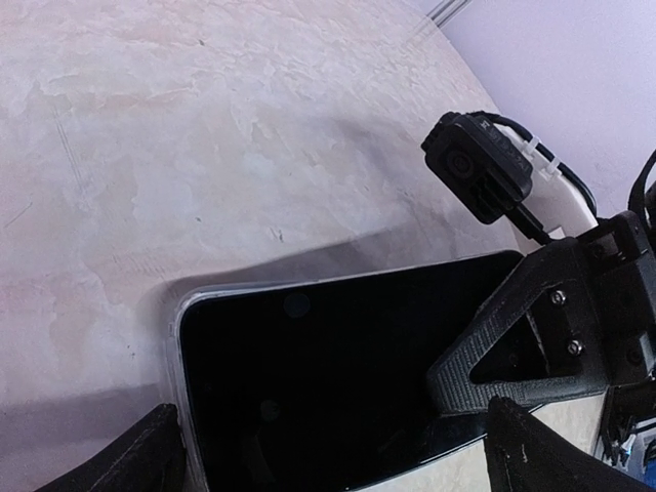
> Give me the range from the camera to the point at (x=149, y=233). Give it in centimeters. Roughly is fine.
The point at (x=149, y=233) sits about 12 centimeters away.
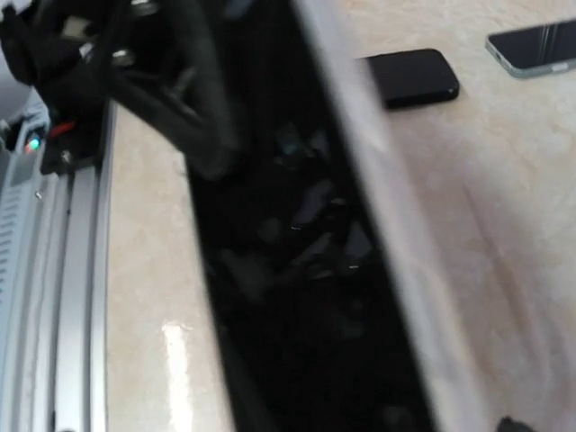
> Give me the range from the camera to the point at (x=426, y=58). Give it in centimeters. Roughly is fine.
The point at (x=426, y=58) sits about 44 centimeters away.
